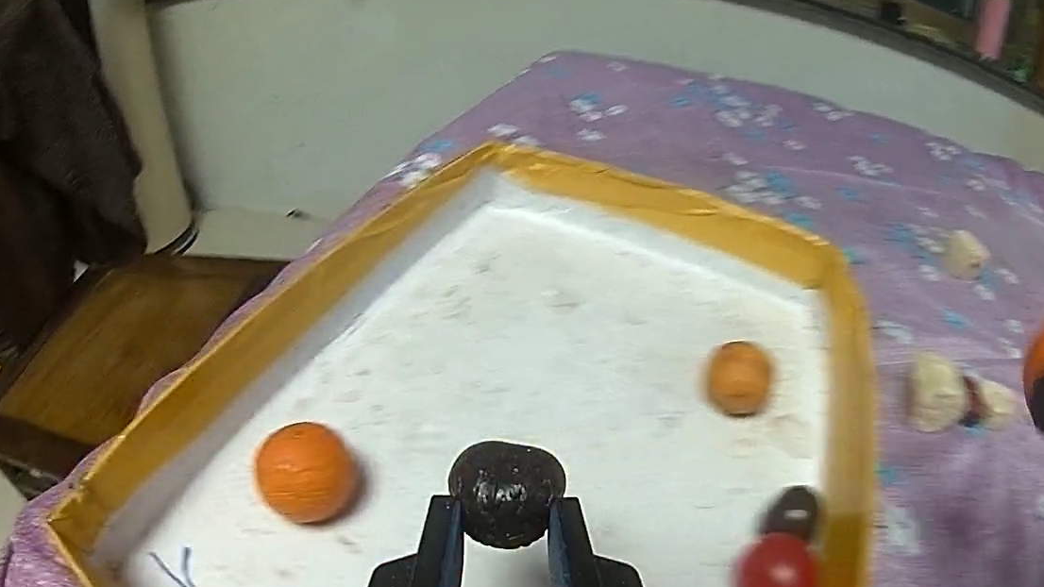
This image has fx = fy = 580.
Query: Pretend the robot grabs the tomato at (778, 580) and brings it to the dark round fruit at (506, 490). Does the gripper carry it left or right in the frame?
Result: left
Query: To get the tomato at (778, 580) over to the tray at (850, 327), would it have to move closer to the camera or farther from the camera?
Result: farther
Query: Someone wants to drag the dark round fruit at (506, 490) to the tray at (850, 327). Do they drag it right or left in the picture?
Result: right
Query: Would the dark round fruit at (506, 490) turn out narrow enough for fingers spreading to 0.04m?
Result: yes
